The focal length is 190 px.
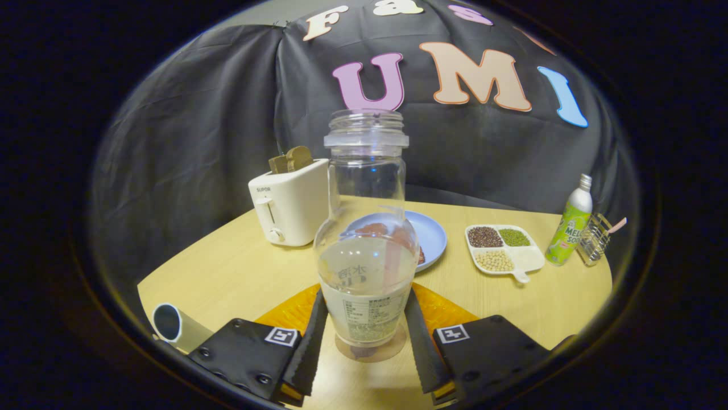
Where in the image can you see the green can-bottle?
(569,230)

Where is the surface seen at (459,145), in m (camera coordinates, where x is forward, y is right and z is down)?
(0.543, 0.312, -0.262)

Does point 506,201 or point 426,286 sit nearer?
point 426,286

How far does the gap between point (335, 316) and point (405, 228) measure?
8.6 centimetres

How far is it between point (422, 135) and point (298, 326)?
0.675 meters

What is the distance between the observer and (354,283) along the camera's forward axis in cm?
9.0

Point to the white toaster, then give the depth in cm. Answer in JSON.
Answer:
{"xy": [290, 207], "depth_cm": 33.6}

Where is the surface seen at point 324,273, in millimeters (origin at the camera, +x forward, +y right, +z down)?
(96, -24, 38)

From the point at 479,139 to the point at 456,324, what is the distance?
634 millimetres

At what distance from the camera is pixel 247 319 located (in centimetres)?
20.2

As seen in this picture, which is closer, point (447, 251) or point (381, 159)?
point (381, 159)

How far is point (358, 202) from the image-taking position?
0.089 m

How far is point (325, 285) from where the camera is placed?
99 mm

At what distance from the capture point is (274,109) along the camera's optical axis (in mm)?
769

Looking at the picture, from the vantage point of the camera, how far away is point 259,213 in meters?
0.356

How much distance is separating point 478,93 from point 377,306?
690 mm

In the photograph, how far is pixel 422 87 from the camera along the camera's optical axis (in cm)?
47.8

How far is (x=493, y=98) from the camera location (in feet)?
1.261

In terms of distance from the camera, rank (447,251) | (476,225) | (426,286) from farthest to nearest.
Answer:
1. (476,225)
2. (447,251)
3. (426,286)
